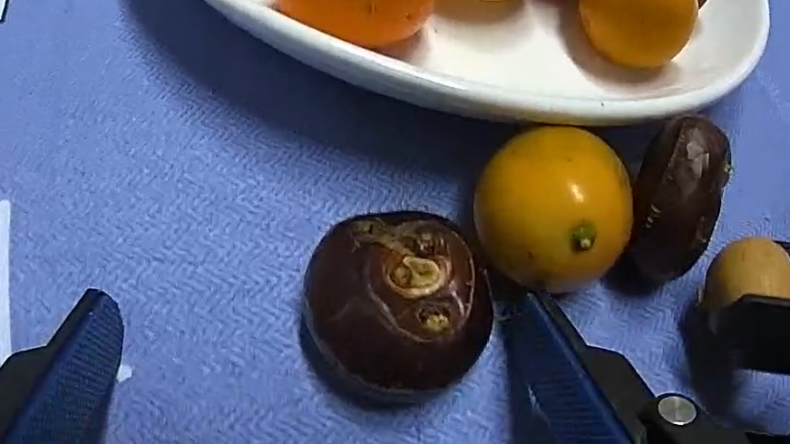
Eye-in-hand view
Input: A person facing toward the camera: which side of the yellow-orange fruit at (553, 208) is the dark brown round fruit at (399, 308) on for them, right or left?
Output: right
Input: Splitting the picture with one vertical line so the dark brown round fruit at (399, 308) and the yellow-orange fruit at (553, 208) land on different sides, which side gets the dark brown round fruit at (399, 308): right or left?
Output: left
